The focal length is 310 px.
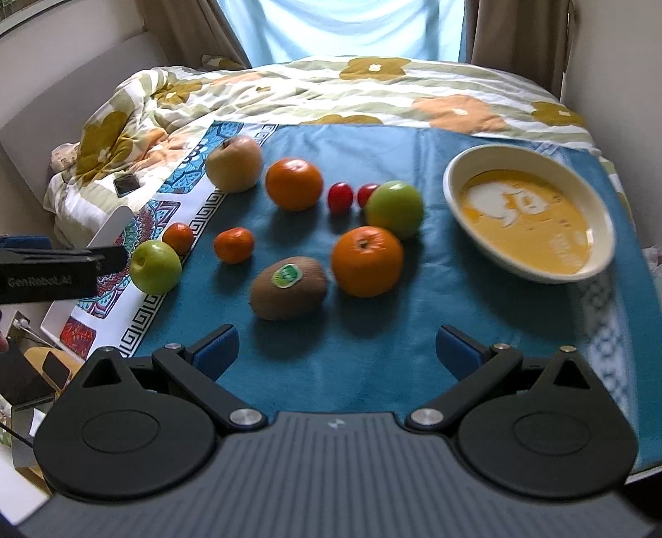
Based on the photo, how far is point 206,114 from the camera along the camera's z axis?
3.364ft

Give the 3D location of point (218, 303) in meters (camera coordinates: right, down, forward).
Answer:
(-0.108, 0.044, 0.271)

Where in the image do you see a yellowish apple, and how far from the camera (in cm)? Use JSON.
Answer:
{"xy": [234, 164], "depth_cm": 33.0}

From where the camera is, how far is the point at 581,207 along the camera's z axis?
279 millimetres

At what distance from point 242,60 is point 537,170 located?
5.744 ft

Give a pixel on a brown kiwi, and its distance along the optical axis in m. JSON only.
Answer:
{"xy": [289, 287], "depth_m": 0.231}

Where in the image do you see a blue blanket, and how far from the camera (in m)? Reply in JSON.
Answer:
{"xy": [372, 355], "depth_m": 0.224}

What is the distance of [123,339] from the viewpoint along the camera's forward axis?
0.248 m

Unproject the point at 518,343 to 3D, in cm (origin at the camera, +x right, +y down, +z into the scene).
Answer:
(15.0, 7.1, 21.3)

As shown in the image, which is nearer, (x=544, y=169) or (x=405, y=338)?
(x=405, y=338)

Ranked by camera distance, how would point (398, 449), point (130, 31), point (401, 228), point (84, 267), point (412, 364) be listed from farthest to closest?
point (130, 31) > point (401, 228) > point (412, 364) > point (84, 267) > point (398, 449)

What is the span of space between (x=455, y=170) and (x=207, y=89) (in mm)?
1205

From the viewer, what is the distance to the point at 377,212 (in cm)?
26.9

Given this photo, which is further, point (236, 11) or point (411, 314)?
point (236, 11)

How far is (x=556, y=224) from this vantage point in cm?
27.8

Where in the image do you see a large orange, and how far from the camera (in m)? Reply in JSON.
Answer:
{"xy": [366, 261], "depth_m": 0.232}

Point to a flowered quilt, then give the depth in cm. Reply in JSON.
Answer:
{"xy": [331, 89], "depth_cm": 101.2}

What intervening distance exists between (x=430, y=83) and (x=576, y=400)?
1.157m

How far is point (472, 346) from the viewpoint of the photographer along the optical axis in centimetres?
10.2

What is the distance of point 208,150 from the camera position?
0.456 metres

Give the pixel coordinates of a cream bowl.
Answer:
[602,265]

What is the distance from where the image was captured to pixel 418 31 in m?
1.246

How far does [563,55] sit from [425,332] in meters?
1.556
